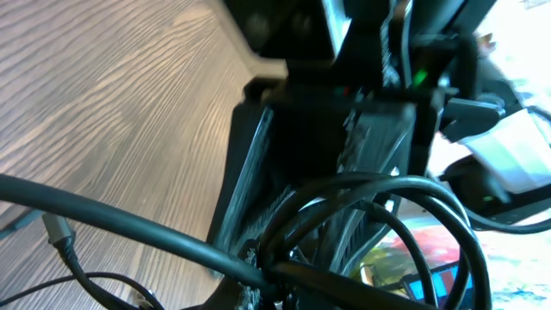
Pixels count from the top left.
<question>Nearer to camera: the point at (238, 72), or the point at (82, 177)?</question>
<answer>the point at (82, 177)</answer>
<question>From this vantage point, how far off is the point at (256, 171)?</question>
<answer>~0.132 m</answer>
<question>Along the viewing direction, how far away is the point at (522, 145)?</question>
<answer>~0.273 m</answer>
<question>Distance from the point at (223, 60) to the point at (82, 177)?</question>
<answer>~0.520 m</answer>
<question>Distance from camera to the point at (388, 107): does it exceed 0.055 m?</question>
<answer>yes</answer>
